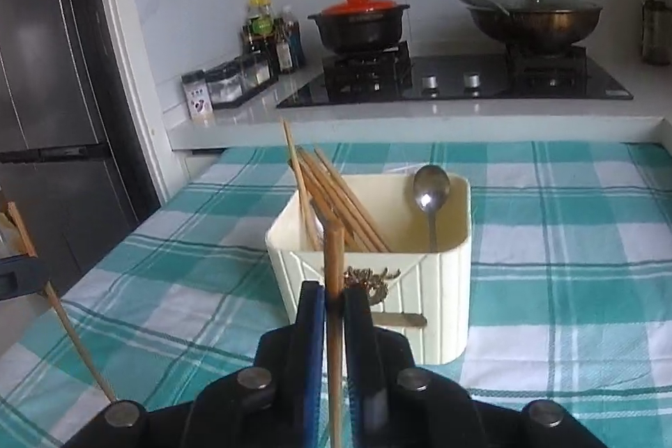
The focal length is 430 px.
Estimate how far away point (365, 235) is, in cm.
39.6
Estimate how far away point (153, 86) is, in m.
0.898
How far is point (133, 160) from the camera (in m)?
0.943
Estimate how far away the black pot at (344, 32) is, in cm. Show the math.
Physical size ≈ 20.1 cm
Edges: (320, 35), (402, 26)
Size in the image = √((402 − 320)² + (35 − 26)²) = 82 px
Depth = focal length × physical size ÷ size in the image = 430 × 20.1 ÷ 82 = 105.4 cm
